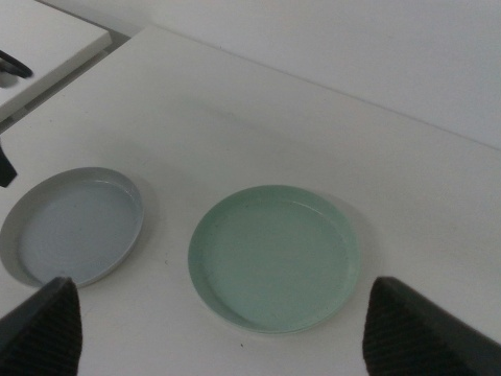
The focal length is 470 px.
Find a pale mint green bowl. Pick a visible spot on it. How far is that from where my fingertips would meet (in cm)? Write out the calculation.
Where the fingertips would meet: at (224, 312), depth ~ 11.9 cm
Pale mint green bowl: at (275, 256), depth ~ 52.7 cm
Ahead = object depth - fingertip depth = 52.7 - 11.9 = 40.8 cm
Right of the fingertips ~ 7.9 cm
Down from the fingertips ~ 4.6 cm
Distance = sqrt(ahead**2 + right**2 + down**2) = sqrt(40.8**2 + 7.9**2 + 4.6**2) = 41.8 cm
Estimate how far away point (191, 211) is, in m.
0.59
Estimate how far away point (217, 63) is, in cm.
76.7
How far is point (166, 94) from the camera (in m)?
0.74
